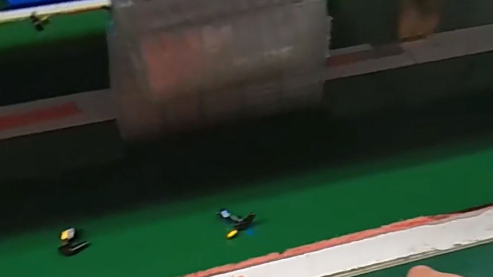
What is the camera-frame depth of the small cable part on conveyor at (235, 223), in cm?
49.2
